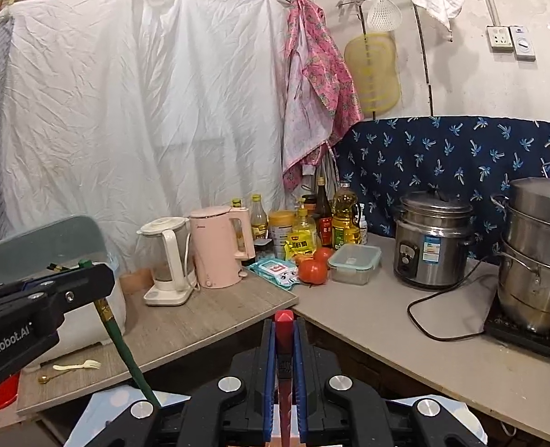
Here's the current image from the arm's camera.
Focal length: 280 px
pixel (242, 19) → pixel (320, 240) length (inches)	38
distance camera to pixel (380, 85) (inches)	43
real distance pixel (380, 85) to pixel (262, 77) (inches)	20
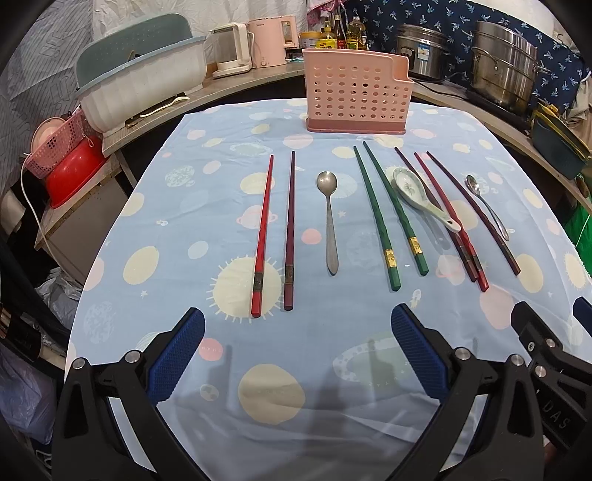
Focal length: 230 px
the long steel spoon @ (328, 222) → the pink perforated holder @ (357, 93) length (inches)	9
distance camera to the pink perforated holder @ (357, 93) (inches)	12
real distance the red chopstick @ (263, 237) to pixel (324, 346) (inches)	5
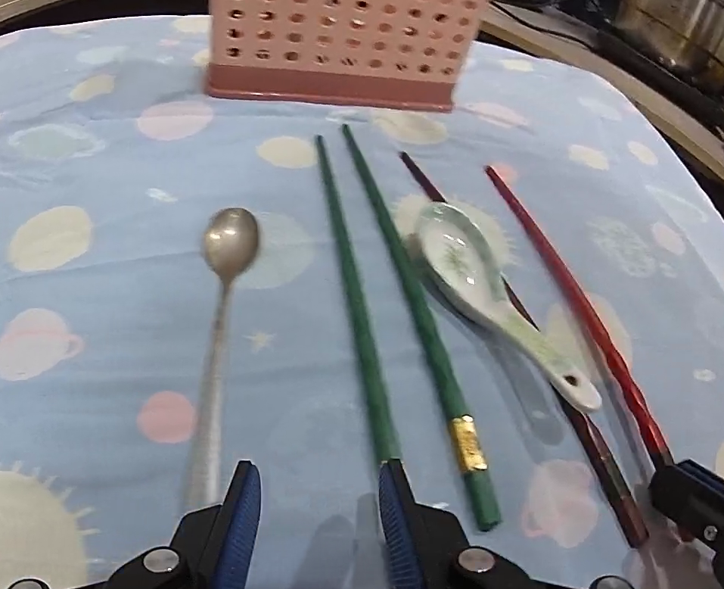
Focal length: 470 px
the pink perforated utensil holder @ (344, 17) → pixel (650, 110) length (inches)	18
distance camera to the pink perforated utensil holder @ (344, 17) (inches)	10
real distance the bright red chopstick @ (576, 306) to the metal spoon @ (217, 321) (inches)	7
